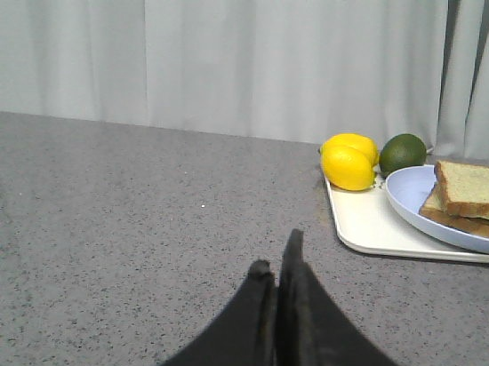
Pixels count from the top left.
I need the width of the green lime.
6.8 cm
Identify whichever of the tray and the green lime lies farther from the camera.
The green lime
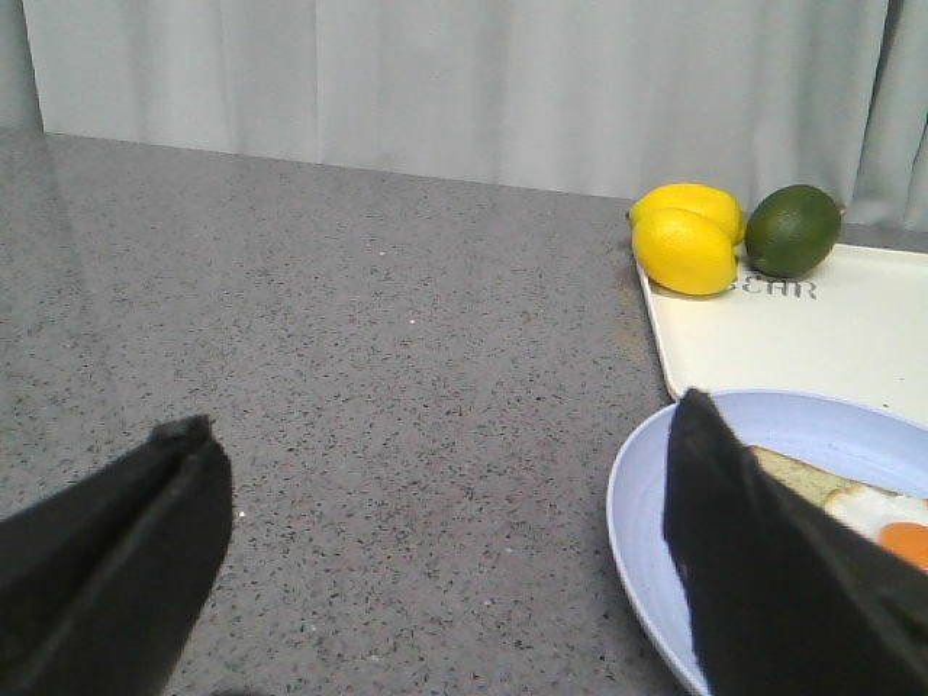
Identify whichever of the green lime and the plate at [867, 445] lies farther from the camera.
The green lime
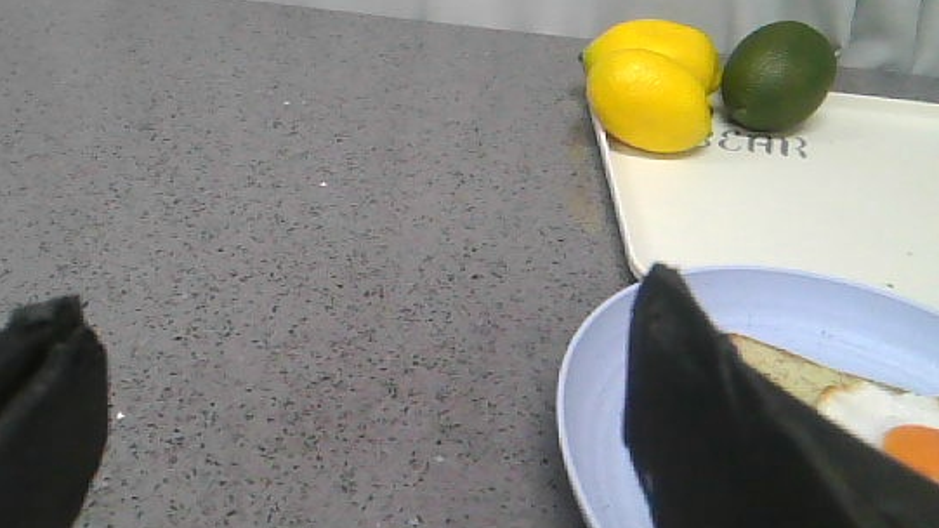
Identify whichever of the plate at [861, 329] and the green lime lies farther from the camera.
The green lime
